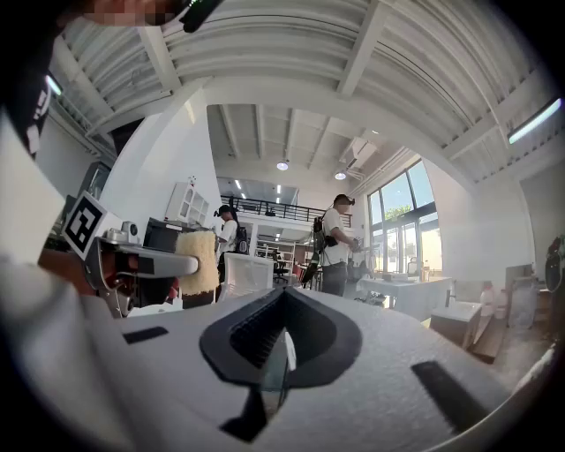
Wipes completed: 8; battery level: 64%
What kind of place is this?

A bright indoor workshop

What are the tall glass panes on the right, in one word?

Windows

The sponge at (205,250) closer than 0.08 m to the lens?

No.

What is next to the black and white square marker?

A gripper holding a beige fuzzy pad

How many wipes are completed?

8 wipes have been completed.

